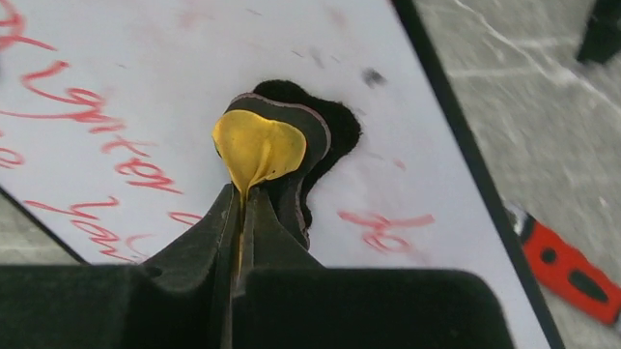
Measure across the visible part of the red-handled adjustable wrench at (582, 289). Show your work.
Physical size ≈ 3.2 cm
Edge pixels: (572, 303), (599, 270)
Size in the image = sqrt((599 - 572)^2 + (303 - 270)^2) = 43 px
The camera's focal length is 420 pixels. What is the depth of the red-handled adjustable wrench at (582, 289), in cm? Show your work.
Depth = focal length * physical size / size in the image = 420 * 3.2 / 43 = 31.3 cm
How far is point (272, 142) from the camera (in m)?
0.128
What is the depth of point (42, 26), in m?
0.155
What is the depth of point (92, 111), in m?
0.173
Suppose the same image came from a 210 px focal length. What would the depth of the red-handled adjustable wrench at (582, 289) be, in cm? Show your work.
Depth = focal length * physical size / size in the image = 210 * 3.2 / 43 = 15.6 cm
